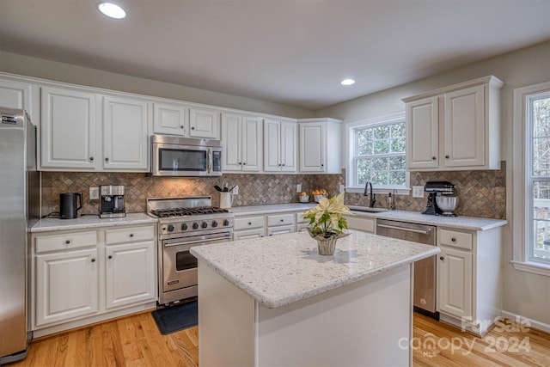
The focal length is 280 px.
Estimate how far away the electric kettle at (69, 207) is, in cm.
261.3
